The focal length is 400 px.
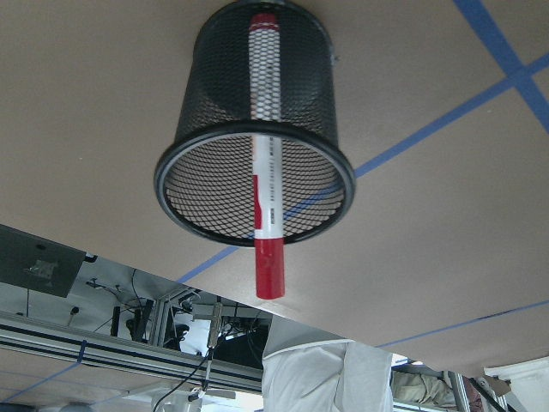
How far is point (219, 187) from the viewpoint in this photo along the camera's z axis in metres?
0.235

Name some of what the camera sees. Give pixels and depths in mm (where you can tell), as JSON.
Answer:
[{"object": "red pen", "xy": [267, 172], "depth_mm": 204}, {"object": "black mesh cup", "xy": [214, 112]}]

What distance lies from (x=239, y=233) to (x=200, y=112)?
8.1 cm

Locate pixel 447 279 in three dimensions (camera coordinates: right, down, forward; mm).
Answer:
(220, 91, 506)

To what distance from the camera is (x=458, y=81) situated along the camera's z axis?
0.257 m

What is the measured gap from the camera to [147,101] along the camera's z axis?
279 millimetres

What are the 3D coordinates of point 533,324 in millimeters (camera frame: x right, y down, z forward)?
(418, 189, 640)

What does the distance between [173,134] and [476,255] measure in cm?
35.7

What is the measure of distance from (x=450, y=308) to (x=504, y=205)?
273 millimetres

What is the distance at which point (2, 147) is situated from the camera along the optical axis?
1.057ft

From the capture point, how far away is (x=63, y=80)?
26.6cm

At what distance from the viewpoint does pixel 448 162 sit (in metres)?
0.323

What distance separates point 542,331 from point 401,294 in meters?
0.312

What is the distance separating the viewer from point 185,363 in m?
1.158

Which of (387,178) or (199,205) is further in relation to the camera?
(387,178)

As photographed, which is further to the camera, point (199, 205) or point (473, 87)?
point (473, 87)

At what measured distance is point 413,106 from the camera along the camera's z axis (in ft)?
0.905

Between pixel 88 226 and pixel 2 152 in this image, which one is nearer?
pixel 2 152
